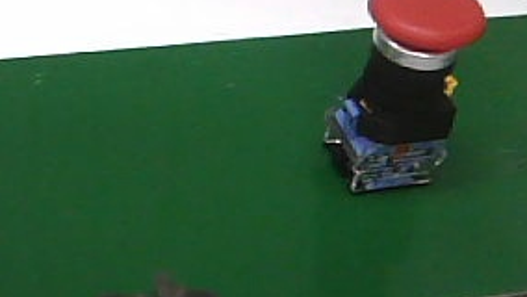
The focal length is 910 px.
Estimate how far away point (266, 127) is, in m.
0.365
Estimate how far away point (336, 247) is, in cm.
32.1
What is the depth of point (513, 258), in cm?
32.1
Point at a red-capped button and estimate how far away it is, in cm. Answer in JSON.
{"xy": [425, 13], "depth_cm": 29.2}
